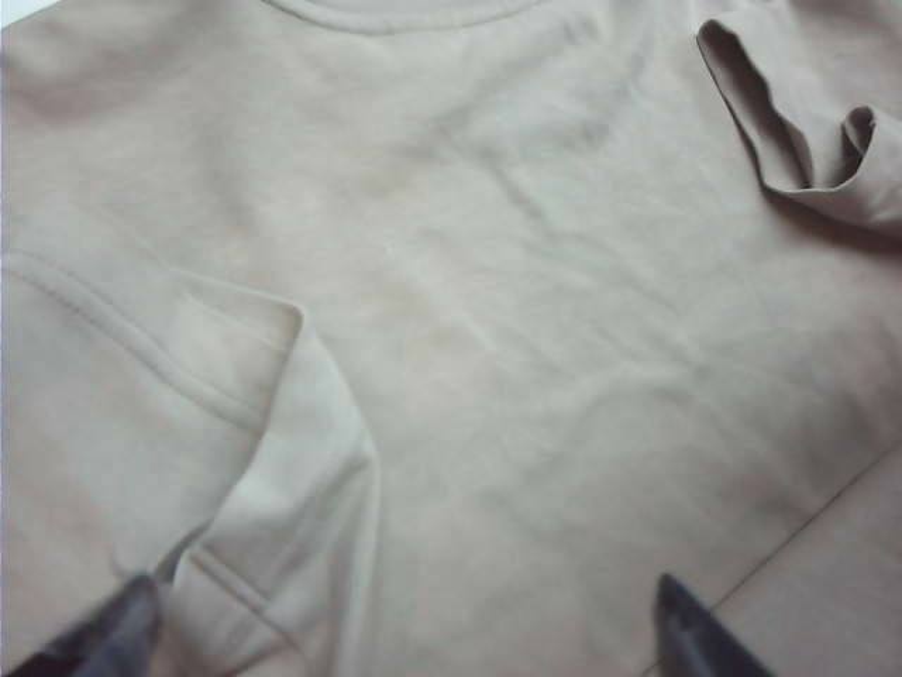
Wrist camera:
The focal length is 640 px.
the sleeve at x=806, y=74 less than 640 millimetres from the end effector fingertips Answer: Yes.
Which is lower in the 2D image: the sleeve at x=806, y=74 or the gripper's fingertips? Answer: The gripper's fingertips.
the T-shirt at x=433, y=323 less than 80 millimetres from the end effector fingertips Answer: No.
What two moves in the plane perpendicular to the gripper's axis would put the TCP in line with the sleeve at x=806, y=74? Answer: Right: 164 millimetres and up: 43 millimetres.
